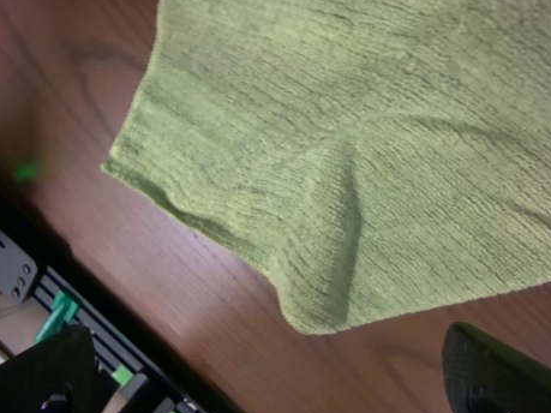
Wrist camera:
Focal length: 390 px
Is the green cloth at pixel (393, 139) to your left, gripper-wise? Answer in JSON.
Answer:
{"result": false}
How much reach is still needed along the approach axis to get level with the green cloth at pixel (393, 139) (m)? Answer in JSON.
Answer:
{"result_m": 0.148}
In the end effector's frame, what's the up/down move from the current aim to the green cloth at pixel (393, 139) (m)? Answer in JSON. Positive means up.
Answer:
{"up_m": 0.016}
